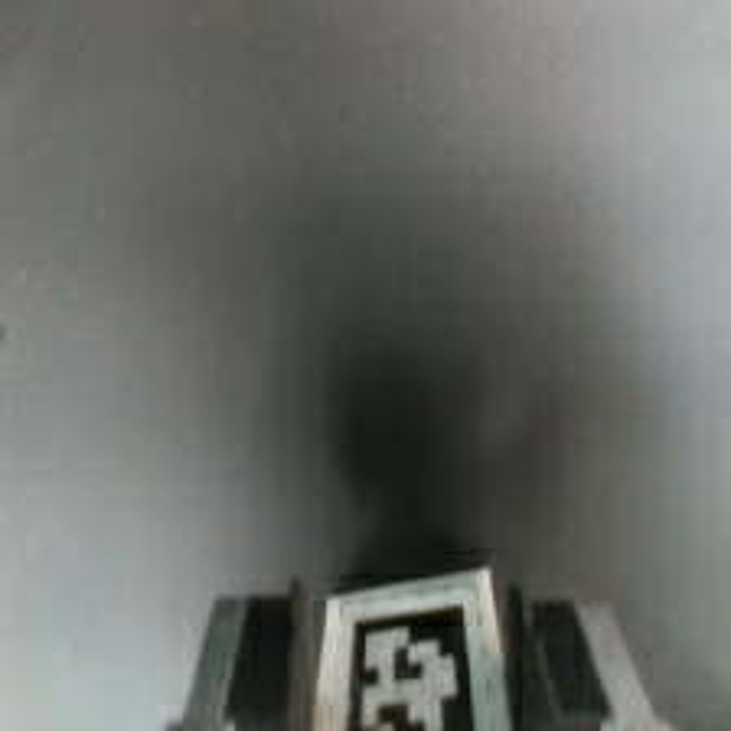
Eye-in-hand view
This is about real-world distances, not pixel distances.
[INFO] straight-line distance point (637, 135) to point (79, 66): 3.4 inches
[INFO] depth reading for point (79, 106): 3.3 inches
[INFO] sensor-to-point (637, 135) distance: 3.2 inches
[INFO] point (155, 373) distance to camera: 3.6 inches
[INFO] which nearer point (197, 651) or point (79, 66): Point (79, 66)
